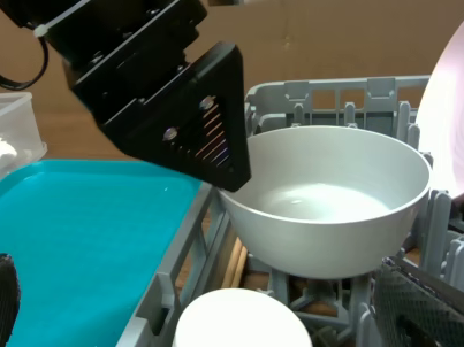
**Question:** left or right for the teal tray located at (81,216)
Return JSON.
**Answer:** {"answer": "left"}

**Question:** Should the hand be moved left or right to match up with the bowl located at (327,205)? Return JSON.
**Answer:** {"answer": "right"}

